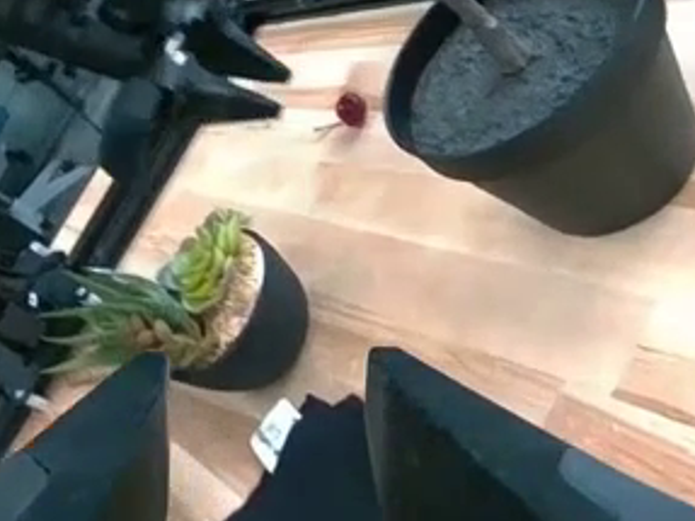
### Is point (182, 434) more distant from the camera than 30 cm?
yep

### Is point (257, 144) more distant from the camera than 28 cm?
yep

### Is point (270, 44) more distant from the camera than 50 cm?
yep

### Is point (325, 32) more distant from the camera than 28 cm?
yep

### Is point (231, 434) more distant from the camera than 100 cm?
nope

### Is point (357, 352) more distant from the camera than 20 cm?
yep

